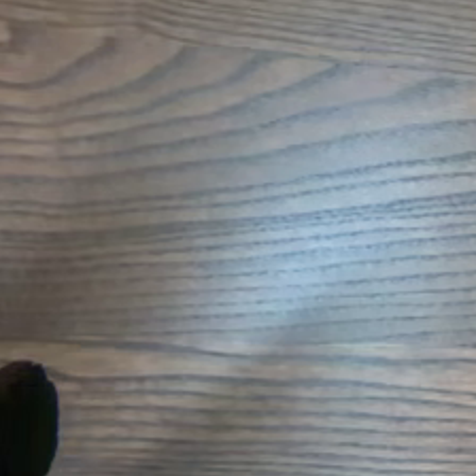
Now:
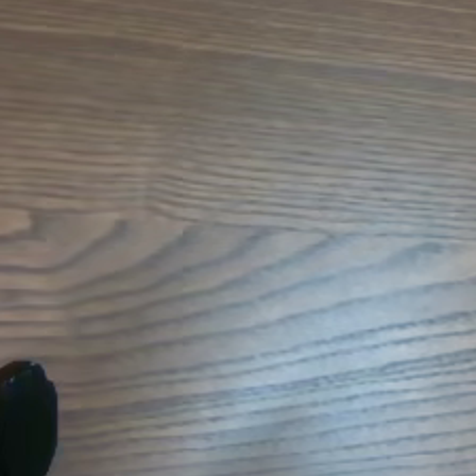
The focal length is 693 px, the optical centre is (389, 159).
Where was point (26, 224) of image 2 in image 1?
[5, 36]
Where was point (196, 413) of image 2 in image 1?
[192, 241]
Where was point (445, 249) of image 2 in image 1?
[459, 85]
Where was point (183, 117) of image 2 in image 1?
out of view
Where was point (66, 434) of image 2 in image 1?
[55, 258]
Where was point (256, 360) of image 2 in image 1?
[255, 189]
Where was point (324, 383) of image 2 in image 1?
[326, 217]
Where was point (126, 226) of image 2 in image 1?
[114, 43]
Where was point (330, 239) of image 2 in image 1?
[336, 68]
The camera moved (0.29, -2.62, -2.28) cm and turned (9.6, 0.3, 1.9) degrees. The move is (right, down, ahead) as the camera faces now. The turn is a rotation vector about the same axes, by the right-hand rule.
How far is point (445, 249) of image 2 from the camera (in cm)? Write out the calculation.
Match in image 1: (459, 85)
Lens distortion: small
Corrected for the turn = (459, 85) rotated by (-9.6, -0.3, -1.9) degrees = (454, 199)
Parallax in y = 199 − 249 = -50 px
Pixels from centre = 199 − 159 = 40 px
Depth = (focal length × move down − pixels from centre × move ahead) / parallax = (693 × (-2.62) − 40 × (-2.28)) / (-50) = (-1815.66 − (-91.2)) / (-50) = -1724.46 / (-50) = 34.5 cm
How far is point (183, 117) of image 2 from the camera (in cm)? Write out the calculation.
Match in image 1: out of view, so can't triangulate
Estimated depth ≈ 33.3 cm
